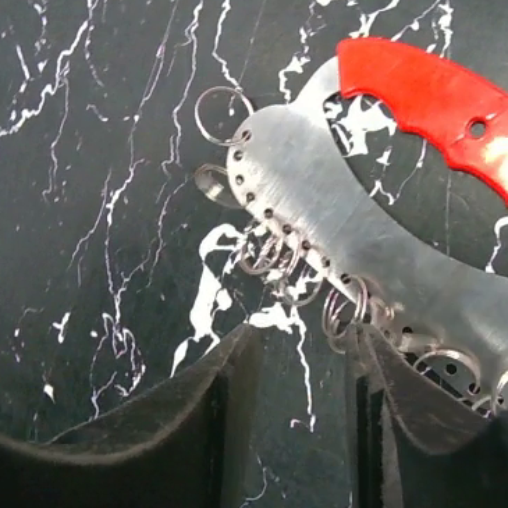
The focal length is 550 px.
Is the red grip at pixel (x=436, y=98) less than 60 millimetres from where the fingers end?
No.
